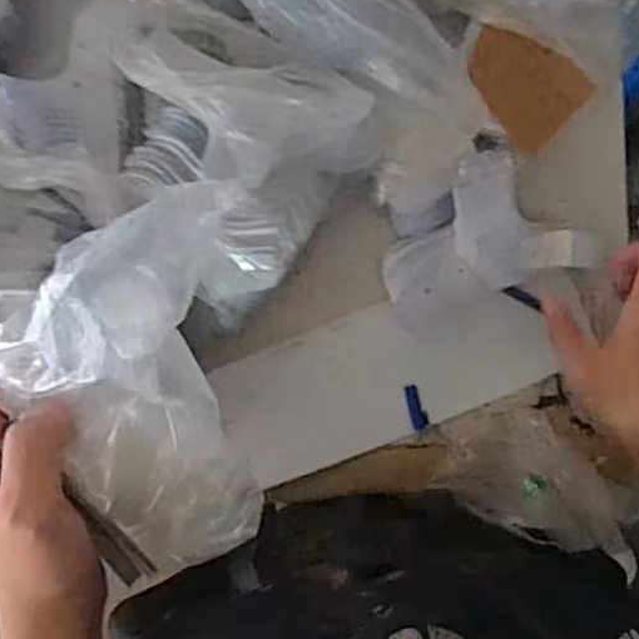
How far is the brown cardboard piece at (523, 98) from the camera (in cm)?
52.9
